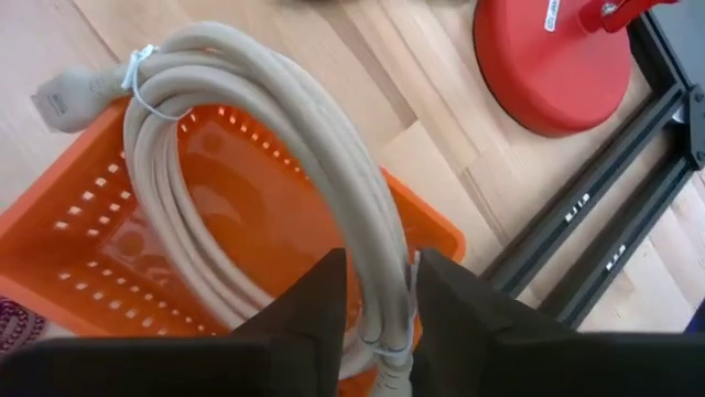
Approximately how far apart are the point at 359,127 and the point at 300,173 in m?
0.055

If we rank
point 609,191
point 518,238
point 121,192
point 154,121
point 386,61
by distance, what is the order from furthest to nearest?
point 609,191 > point 518,238 > point 386,61 > point 121,192 > point 154,121

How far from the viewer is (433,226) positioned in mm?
167

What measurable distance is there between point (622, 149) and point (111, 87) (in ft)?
1.187

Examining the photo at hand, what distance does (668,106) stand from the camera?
0.331 m

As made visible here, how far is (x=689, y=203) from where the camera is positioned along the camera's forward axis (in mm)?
354

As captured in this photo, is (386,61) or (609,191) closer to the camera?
(386,61)

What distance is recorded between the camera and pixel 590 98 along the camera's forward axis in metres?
0.282

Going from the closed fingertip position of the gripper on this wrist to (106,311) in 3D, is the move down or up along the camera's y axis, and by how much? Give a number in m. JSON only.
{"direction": "down", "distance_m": 0.024}

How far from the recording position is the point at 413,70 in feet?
0.853

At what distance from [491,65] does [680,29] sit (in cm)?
24.5

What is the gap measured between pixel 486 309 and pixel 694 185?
1.440 feet

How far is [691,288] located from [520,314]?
40.9cm

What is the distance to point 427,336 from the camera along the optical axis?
0.092m

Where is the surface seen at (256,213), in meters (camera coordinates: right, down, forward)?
(-0.054, 0.007, 0.207)

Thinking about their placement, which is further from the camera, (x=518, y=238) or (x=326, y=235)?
(x=518, y=238)

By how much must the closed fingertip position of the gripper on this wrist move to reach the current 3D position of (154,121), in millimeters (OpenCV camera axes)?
(-74, -44, 7)

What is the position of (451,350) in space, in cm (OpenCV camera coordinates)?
(2.2, 3.2, 7.7)

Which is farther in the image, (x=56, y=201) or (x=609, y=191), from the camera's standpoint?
(x=609, y=191)

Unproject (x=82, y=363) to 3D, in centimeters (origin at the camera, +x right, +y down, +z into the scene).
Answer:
(-2.6, 1.6, 3.5)

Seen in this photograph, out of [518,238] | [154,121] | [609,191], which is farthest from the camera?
[609,191]

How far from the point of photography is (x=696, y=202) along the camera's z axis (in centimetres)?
35.8

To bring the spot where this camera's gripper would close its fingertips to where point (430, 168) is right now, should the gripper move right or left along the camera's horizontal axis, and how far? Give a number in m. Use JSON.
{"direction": "right", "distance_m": 0.047}

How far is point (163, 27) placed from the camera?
0.673 feet

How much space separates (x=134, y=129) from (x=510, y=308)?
124mm

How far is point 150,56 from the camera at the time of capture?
0.359 feet

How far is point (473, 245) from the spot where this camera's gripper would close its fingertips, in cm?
17.3
